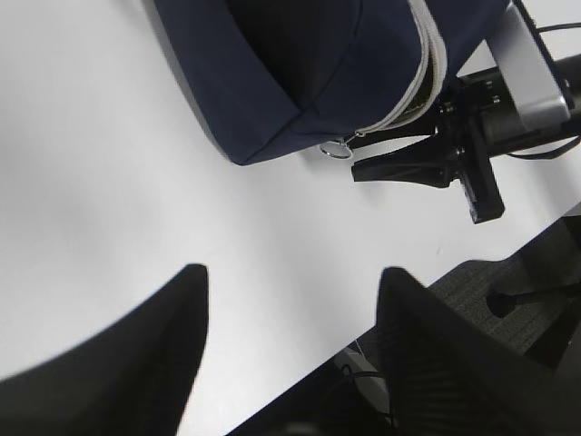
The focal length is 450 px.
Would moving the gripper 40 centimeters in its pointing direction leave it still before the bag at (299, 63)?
No
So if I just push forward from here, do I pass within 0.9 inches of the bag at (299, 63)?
No
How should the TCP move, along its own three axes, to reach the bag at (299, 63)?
Right 0.1 centimeters, up 5.6 centimeters, forward 15.4 centimeters
